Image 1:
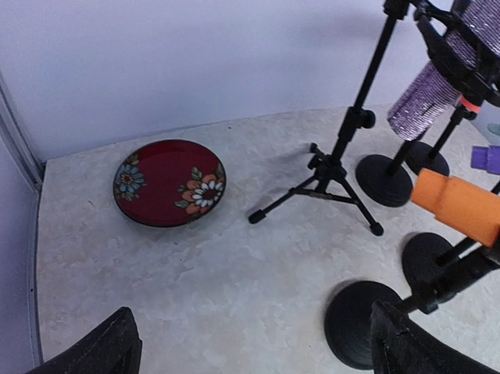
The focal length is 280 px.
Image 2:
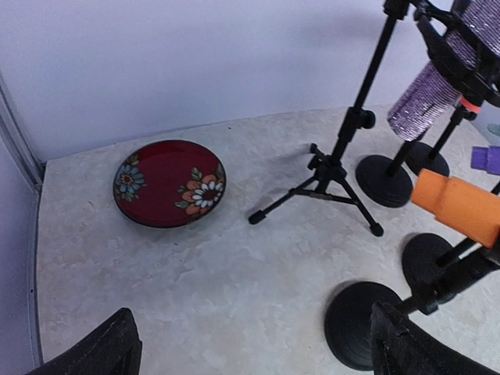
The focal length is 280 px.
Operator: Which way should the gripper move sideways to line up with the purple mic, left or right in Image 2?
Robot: right
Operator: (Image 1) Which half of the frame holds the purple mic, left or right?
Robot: right
